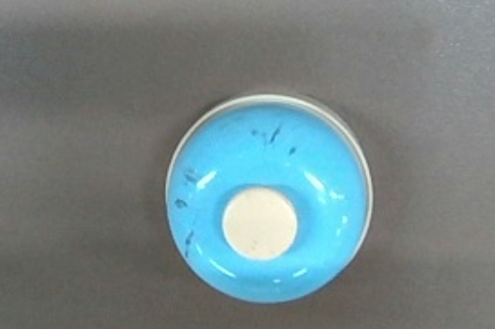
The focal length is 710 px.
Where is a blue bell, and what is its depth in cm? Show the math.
Pixel: (268, 202)
Edges: (269, 95), (269, 302)
Size in the image = 302 - 95 = 207 px
True size ~ 5.9 cm
Depth = focal length * true size / size in the image = 710 * 5.9 / 207 = 20.2 cm
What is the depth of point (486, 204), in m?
0.223
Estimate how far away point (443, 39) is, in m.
0.219
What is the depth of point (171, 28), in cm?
22.6
